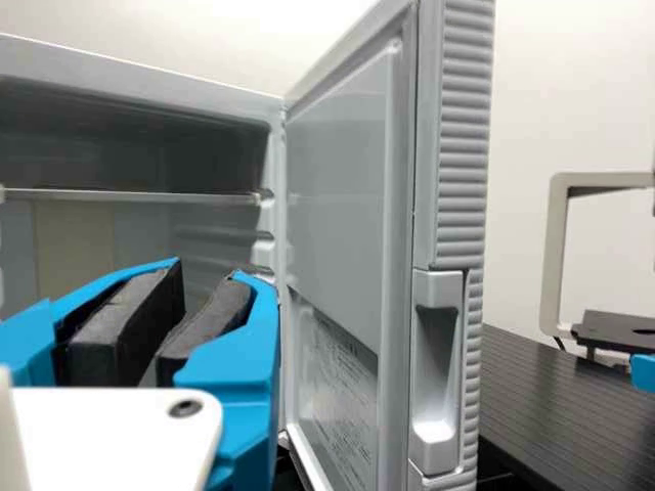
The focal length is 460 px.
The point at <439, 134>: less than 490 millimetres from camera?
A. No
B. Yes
B. Yes
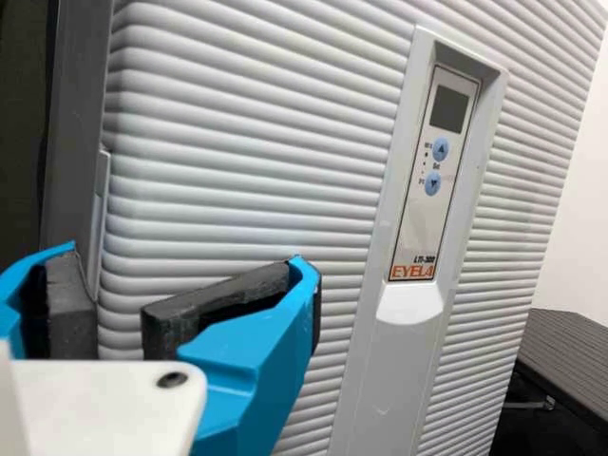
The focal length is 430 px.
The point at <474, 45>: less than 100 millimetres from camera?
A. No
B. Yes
A. No
